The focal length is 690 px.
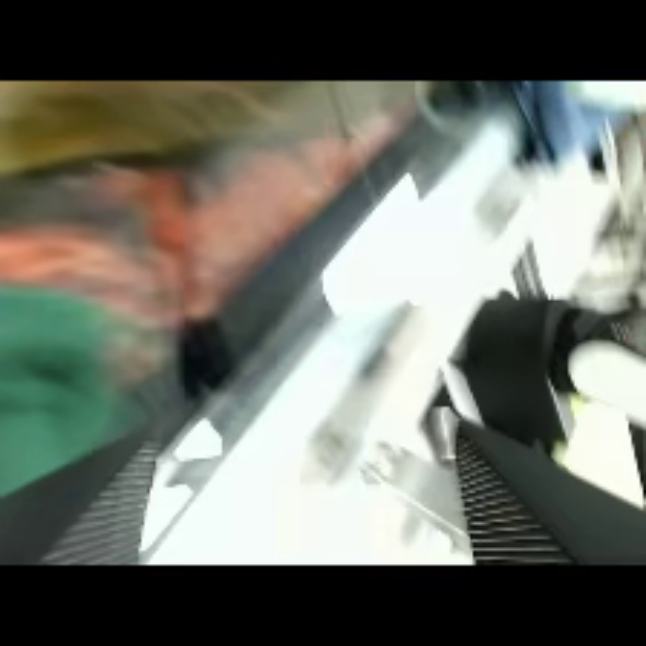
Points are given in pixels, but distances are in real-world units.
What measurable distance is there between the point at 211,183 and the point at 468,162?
30.1 cm

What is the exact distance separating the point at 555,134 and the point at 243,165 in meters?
0.424

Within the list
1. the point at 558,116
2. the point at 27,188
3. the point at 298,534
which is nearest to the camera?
the point at 27,188

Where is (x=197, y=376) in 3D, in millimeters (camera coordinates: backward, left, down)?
(-403, 60, 24)

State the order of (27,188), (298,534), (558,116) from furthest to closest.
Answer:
(558,116)
(298,534)
(27,188)

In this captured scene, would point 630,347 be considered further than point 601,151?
No

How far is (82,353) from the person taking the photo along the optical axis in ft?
1.124

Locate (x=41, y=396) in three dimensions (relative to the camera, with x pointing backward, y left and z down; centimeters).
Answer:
(-32.7, 12.3, 2.9)

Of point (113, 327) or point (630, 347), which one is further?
point (630, 347)

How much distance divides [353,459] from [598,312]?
0.225m

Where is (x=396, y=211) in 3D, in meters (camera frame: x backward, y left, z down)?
(-0.553, -0.076, -0.098)

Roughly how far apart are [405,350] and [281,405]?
0.144 metres

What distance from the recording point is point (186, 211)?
388mm

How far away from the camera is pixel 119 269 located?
35.6cm

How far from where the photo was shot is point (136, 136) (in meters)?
0.359

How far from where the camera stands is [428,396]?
0.543 m

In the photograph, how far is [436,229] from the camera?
0.573 meters

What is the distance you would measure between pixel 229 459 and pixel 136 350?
92mm

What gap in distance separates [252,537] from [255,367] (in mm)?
104

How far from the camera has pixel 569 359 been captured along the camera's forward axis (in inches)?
20.76

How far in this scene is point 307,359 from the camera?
461 millimetres

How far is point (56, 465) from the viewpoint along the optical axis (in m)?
0.336

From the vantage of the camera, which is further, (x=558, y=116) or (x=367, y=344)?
(x=558, y=116)
